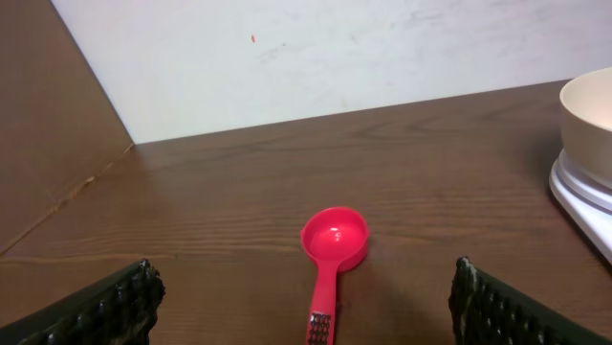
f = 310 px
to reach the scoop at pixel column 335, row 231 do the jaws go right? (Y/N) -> Y.
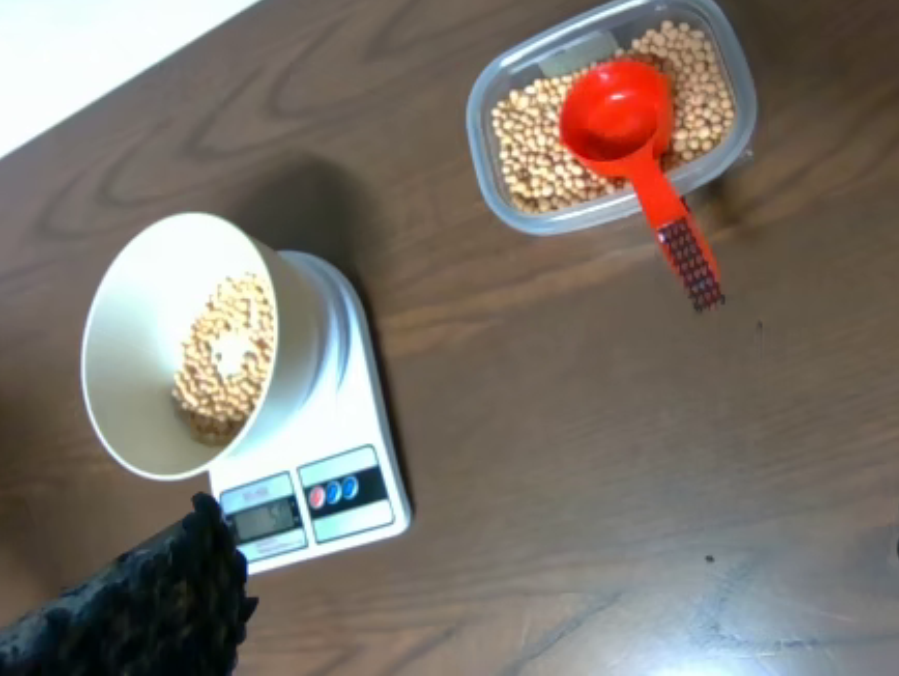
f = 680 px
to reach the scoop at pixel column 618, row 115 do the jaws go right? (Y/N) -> Y.
